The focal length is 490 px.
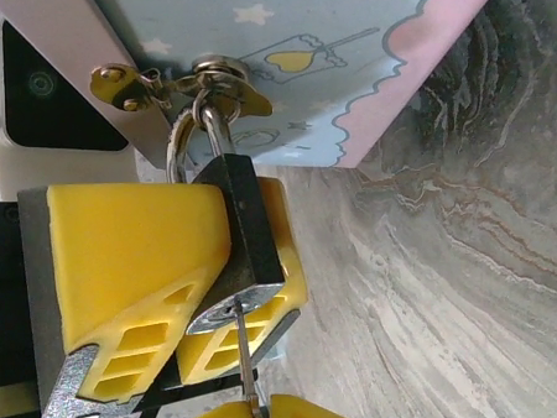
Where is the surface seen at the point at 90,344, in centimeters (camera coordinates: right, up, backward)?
(-3.1, -2.3, -7.8)

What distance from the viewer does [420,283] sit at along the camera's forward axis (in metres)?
0.17

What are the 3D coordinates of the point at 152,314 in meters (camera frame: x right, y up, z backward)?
(-0.021, -0.018, -0.080)

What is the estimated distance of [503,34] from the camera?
0.12 metres

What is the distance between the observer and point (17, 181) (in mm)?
136

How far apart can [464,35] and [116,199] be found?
11.1cm

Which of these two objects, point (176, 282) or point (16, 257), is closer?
point (176, 282)

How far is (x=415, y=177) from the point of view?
6.83 inches

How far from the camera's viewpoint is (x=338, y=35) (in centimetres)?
9.3

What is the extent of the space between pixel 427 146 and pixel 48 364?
130mm

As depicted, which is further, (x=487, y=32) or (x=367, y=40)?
(x=487, y=32)

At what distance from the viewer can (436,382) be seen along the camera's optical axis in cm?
16.6

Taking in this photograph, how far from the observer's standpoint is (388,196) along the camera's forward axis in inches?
7.70

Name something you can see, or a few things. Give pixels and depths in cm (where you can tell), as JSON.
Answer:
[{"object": "small black padlock", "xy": [253, 234], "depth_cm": 7.9}, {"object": "thin metal key", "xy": [246, 358]}, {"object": "pale blue cartoon tin", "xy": [289, 42], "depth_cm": 9.4}]

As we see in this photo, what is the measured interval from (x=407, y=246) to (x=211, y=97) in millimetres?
107

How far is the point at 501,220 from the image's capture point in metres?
0.13

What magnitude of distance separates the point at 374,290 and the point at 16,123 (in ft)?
0.50
